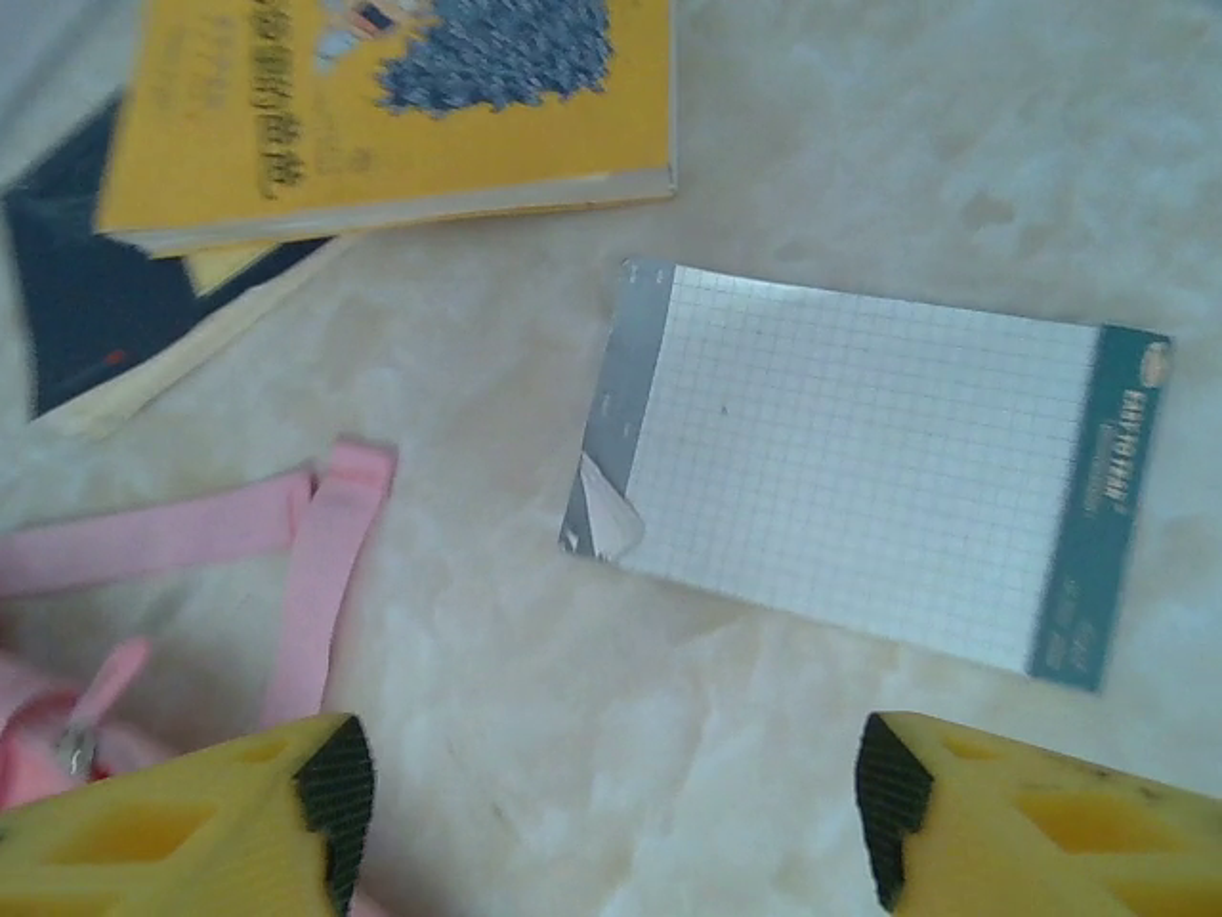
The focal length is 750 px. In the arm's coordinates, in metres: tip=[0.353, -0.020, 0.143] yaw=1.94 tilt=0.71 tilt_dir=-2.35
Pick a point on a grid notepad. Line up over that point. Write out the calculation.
Grid notepad: at (860, 488)
Going straight down, the gripper lands at: (763, 670)
Gap right in the image ≈ 0.030 m
Gap up in the image ≈ 0.052 m
Image right, in the arm's axes = (cos(yaw), sin(yaw)) = (cos(1.94), sin(1.94)) = (-0.361, 0.933)
Image up, in the arm's axes = (-sin(yaw), cos(yaw)) = (-0.933, -0.361)
Move = gap right * image right + gap up * image up = 0.030 * (-0.361, 0.933) + 0.052 * (-0.933, -0.361) = (-0.059, 0.009) m
Goal = tip + move = (0.353, -0.020) + (-0.059, 0.009) = (0.294, -0.011) m
Length of the move = sqrt((-0.059)^2 + 0.009^2) = 0.060 m
Lined up already (within 0.02 m)? 0.060 >= 0.02, so no
